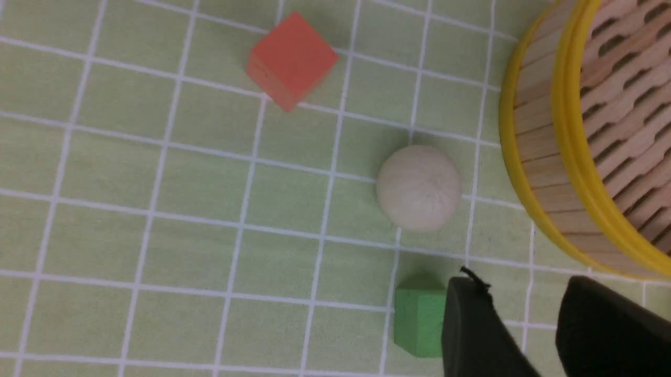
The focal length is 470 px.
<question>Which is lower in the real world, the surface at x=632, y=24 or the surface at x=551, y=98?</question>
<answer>The surface at x=632, y=24.</answer>
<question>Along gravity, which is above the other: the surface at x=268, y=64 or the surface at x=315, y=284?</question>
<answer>The surface at x=268, y=64.</answer>
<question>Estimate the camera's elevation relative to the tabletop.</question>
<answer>Roughly 27.8 cm.</answer>
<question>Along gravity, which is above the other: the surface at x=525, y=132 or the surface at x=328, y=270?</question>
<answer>The surface at x=525, y=132.</answer>
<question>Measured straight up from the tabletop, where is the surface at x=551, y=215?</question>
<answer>Roughly 2.0 cm.</answer>
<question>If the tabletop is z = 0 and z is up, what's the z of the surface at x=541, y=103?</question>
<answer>Roughly 4.4 cm.</answer>
